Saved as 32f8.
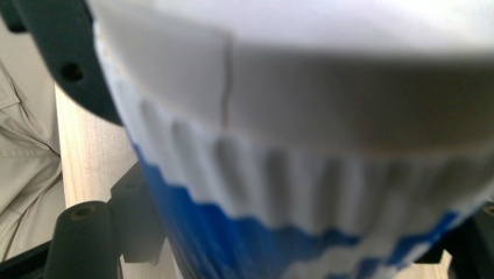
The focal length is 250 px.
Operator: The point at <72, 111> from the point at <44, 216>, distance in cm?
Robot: 16.9
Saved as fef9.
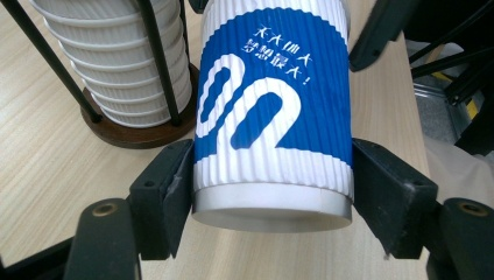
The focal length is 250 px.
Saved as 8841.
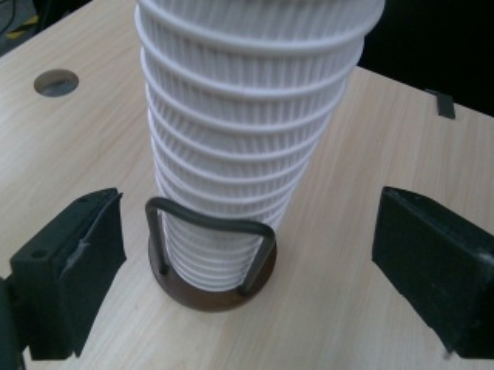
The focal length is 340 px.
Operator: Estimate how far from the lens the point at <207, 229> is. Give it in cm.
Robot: 15.8
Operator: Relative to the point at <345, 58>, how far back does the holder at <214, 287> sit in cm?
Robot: 14.5
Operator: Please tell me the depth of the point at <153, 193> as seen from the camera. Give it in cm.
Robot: 30.8
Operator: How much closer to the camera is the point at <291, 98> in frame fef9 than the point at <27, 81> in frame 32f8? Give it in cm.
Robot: 18.4
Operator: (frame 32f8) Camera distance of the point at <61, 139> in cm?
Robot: 19.6
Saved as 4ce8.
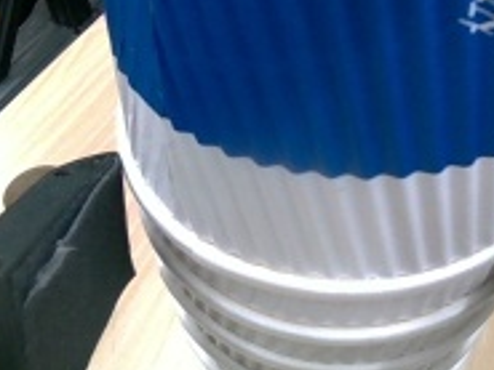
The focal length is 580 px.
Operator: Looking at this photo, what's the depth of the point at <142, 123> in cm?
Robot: 7.0
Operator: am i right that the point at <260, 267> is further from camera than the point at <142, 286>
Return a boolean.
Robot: False
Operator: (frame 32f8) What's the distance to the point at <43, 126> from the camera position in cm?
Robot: 27.5
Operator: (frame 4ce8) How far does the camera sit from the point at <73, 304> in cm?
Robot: 7.9
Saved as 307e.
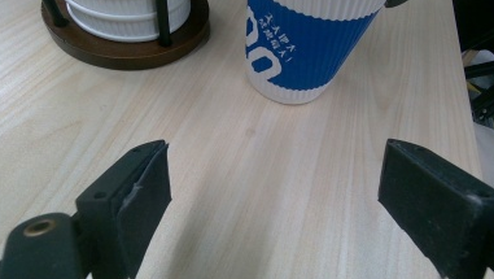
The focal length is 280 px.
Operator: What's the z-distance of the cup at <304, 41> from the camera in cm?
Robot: 13.5
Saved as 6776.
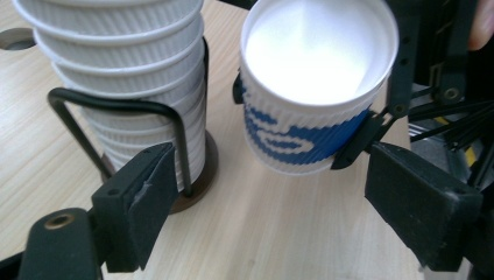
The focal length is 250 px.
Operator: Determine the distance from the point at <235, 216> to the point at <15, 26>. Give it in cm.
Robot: 38.2
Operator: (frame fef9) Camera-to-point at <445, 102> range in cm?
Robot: 127.9
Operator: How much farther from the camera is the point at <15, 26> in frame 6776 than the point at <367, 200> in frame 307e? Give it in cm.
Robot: 17.6
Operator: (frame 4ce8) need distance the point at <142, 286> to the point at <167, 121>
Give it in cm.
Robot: 33.4
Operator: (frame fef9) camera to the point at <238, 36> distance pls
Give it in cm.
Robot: 7.7
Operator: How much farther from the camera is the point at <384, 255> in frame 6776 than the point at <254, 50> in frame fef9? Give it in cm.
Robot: 15.5
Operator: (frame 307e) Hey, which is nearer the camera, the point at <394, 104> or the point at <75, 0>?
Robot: point at <75, 0>
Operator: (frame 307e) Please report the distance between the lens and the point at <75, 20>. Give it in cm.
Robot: 16.8
